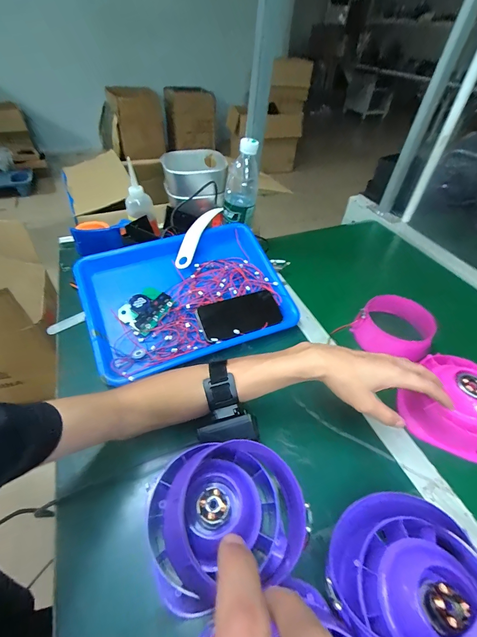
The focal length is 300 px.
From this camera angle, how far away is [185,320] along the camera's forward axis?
50.1 centimetres

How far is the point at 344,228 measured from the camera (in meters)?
0.880

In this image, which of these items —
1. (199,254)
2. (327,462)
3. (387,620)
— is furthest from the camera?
(199,254)

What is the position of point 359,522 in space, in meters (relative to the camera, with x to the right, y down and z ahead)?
(0.118, 0.197, 0.291)

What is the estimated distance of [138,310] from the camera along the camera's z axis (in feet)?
1.653

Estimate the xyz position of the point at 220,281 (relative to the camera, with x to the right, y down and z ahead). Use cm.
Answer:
(-3.3, -6.7, 55.2)

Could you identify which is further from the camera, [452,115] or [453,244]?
[453,244]

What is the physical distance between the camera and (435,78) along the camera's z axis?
2.112 ft

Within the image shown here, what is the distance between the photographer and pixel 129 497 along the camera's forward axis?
344 millimetres

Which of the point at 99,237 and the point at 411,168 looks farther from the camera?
the point at 411,168

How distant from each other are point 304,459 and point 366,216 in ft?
2.551

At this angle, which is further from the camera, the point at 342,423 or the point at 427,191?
the point at 427,191

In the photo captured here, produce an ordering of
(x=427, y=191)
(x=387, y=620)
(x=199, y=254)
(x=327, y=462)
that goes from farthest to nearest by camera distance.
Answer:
(x=427, y=191)
(x=199, y=254)
(x=327, y=462)
(x=387, y=620)

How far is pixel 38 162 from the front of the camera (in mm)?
2265

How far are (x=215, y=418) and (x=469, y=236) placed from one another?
0.826 m

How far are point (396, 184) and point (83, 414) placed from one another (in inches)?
35.59

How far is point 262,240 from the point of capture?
0.664m

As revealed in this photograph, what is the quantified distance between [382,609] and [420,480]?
0.160m

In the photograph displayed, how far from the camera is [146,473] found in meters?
0.358

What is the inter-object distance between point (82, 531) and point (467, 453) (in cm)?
47.7

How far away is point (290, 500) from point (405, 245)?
84.1 centimetres

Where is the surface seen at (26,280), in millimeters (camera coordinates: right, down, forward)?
(-838, -150, 1186)

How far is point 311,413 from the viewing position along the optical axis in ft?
1.394
